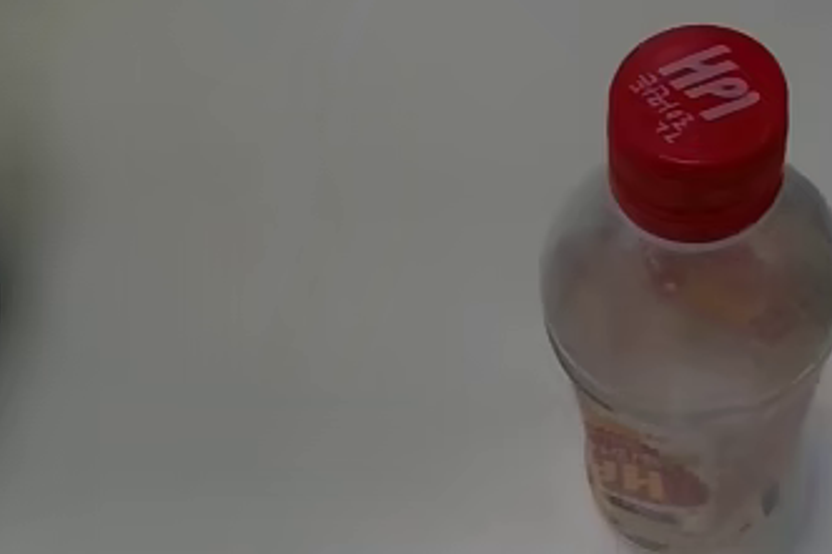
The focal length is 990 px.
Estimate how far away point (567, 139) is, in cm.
41.0
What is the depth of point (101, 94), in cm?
45.5
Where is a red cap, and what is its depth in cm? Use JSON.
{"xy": [690, 121], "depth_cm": 15.9}
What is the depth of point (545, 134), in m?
0.413
